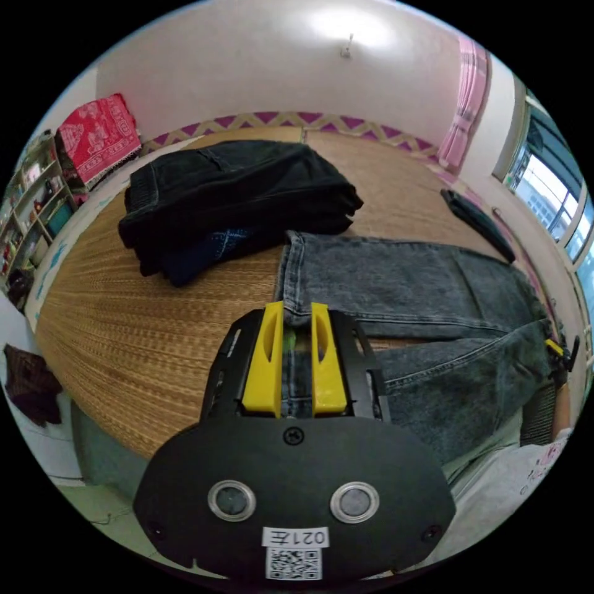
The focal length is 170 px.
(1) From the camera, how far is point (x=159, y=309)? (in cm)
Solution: Somewhere near 17.7 cm.
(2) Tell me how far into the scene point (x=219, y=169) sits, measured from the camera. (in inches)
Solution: Maybe 7.9 in.
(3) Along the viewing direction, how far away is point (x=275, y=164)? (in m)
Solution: It's roughly 0.199 m from the lens.
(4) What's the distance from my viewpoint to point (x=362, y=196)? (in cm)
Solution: I'd estimate 40.4 cm.
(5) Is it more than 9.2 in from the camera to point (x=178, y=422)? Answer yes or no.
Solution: No
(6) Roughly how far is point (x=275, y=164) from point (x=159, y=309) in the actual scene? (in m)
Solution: Around 0.247 m, point to point.
